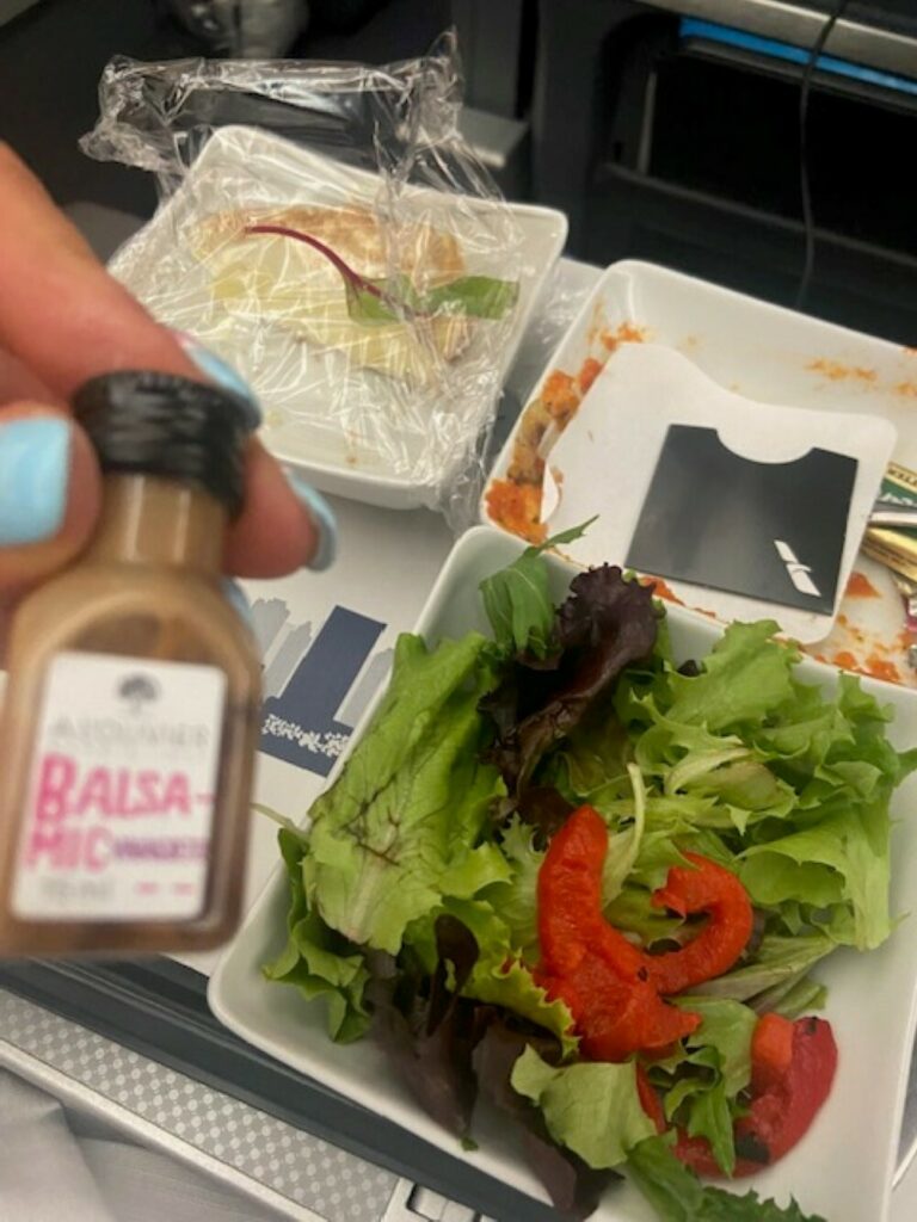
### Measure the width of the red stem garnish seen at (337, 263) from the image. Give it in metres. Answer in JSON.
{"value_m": 0.004}

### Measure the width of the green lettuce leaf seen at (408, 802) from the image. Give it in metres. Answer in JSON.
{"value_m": 0.045}

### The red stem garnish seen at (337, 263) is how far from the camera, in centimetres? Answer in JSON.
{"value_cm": 55.7}

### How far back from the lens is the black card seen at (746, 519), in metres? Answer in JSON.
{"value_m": 0.544}

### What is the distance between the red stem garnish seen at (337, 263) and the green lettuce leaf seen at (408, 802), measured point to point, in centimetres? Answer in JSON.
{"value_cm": 18.6}

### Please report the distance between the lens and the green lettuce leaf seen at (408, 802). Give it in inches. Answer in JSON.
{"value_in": 17.8}

